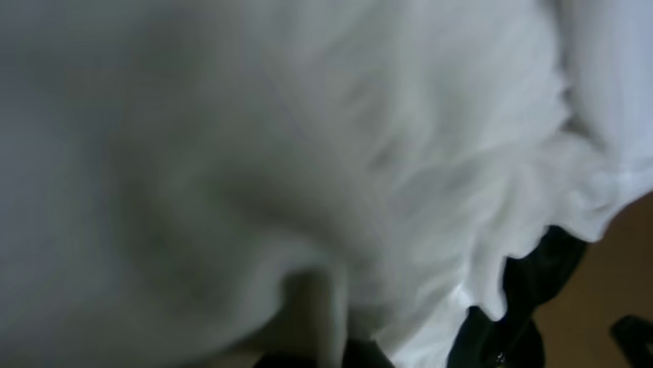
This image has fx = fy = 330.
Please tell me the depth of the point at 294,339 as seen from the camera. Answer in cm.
6.4 cm

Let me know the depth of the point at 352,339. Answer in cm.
6.3 cm

